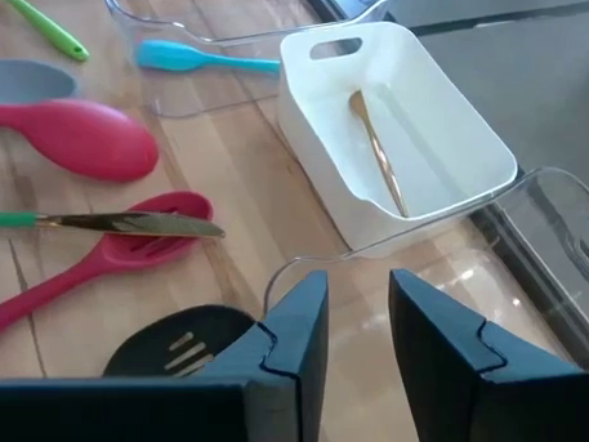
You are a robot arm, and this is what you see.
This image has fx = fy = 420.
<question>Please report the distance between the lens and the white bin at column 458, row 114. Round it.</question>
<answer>36 cm.</answer>
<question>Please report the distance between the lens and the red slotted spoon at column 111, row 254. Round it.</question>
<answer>30 cm.</answer>
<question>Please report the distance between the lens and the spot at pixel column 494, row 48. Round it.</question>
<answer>208 cm.</answer>
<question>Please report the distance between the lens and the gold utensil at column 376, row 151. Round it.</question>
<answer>39 cm.</answer>
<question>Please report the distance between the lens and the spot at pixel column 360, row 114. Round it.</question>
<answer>42 cm.</answer>
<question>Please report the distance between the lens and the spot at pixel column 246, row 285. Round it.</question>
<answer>32 cm.</answer>
